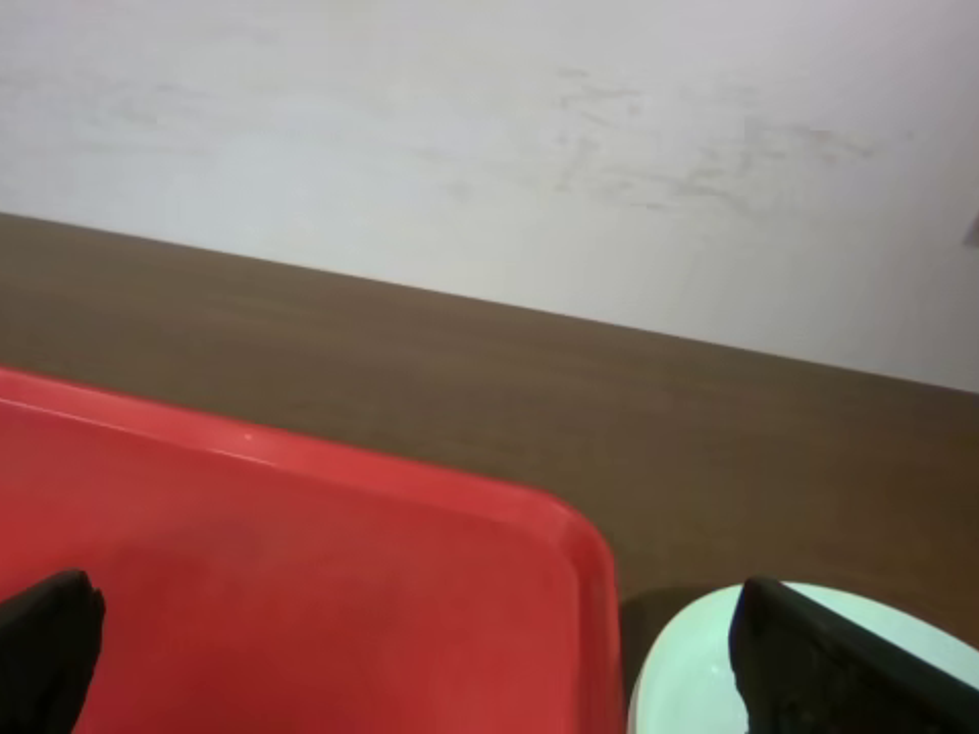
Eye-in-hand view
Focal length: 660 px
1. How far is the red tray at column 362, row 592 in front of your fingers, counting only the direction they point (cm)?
16.1
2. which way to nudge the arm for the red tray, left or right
left
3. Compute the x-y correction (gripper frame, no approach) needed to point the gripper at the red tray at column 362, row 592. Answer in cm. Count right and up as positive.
(-2.4, -15.0)
